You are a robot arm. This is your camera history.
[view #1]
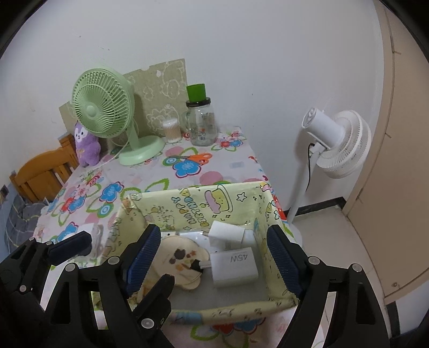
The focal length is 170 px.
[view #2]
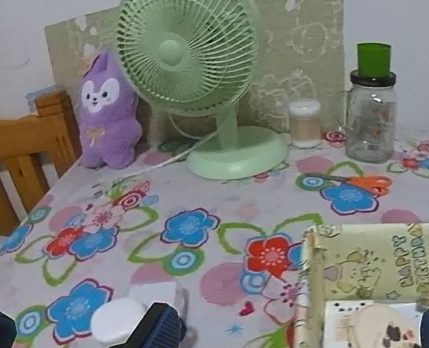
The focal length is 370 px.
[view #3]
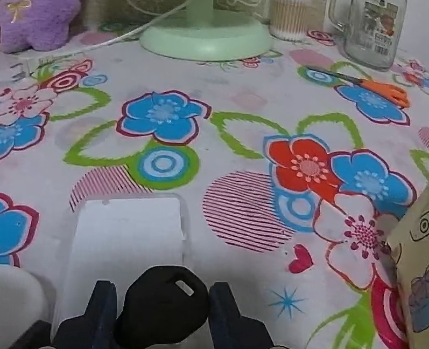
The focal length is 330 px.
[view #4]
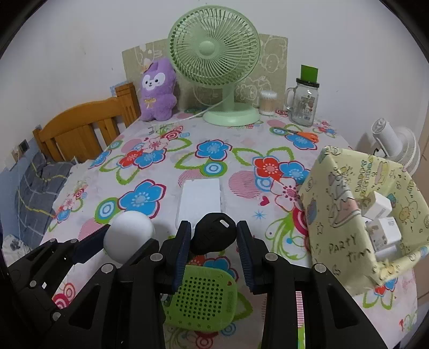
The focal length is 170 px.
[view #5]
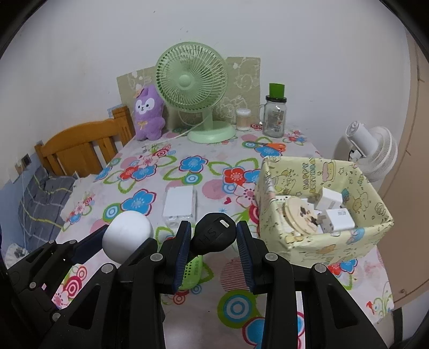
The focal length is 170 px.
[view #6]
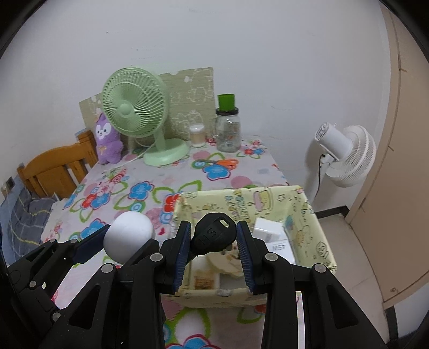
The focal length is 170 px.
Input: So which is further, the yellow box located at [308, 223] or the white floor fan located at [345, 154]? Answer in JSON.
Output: {"answer": "white floor fan"}
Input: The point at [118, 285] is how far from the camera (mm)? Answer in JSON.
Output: {"answer_mm": 61}
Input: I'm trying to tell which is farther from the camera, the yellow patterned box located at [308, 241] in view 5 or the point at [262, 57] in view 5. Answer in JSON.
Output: {"answer": "point at [262, 57] in view 5"}
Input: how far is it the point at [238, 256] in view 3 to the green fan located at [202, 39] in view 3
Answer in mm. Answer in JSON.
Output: {"answer_mm": 274}
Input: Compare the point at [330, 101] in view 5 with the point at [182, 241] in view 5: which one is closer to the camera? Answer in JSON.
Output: {"answer": "point at [182, 241] in view 5"}
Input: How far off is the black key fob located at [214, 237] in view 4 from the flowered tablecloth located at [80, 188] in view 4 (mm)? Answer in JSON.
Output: {"answer_mm": 346}
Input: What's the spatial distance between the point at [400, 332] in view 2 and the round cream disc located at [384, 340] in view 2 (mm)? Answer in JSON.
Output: {"answer_mm": 25}
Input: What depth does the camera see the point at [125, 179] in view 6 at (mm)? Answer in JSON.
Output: {"answer_mm": 472}
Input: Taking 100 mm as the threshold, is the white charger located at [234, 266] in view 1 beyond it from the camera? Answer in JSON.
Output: {"answer": true}
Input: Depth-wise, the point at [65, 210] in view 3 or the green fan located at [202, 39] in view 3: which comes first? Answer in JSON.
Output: {"answer": "point at [65, 210] in view 3"}
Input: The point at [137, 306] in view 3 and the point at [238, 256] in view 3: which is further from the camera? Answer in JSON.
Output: {"answer": "point at [238, 256] in view 3"}
